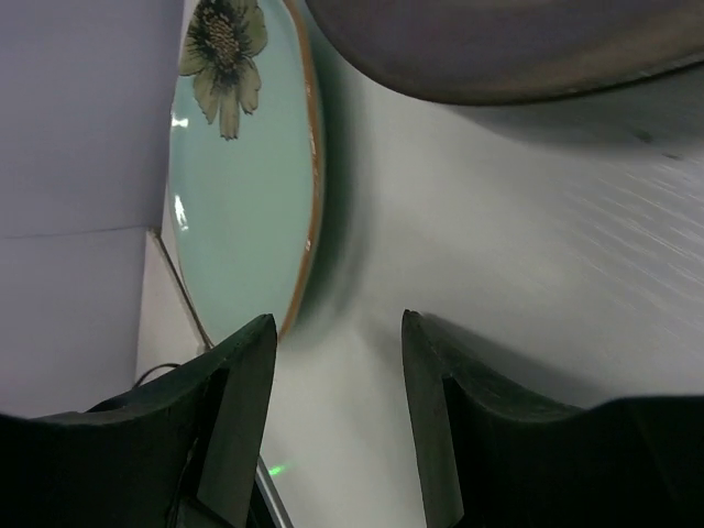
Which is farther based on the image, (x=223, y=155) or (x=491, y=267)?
(x=223, y=155)

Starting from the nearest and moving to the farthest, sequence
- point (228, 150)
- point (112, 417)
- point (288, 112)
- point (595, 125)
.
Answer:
point (112, 417) < point (595, 125) < point (288, 112) < point (228, 150)

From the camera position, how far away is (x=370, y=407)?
0.165m

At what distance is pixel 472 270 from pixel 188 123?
0.263 m

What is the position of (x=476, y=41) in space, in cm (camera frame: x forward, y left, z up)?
(9.7, -2.8, 5.1)

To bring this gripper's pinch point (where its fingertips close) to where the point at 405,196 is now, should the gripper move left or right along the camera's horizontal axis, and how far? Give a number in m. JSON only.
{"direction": "right", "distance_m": 0.022}

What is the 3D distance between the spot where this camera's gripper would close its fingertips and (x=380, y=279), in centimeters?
2.2

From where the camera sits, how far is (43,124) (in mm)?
359

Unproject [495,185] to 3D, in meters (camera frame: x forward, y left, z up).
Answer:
(0.115, -0.038, 0.022)

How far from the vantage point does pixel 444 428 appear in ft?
0.255

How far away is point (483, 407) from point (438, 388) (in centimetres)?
1.7

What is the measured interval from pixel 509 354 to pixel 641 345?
32 millimetres

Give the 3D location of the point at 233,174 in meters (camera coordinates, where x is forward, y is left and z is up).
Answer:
(0.262, 0.073, 0.056)

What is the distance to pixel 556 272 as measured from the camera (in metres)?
0.103

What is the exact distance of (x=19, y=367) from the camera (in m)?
0.473

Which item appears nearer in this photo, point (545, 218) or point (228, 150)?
point (545, 218)

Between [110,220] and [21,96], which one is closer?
[21,96]

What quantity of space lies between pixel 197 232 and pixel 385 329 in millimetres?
206

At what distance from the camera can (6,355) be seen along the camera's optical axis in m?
0.458

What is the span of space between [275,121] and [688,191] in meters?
0.178

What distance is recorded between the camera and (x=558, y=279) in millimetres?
103

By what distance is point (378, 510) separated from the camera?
6.44 inches

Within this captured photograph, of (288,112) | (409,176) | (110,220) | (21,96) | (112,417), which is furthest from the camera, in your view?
(110,220)

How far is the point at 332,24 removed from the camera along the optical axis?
0.437 feet

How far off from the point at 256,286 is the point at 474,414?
0.620ft

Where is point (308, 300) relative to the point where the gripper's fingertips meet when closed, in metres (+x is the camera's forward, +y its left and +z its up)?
(0.049, 0.016, 0.004)

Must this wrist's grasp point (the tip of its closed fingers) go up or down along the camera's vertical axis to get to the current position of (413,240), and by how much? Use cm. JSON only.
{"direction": "up", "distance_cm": 2.8}
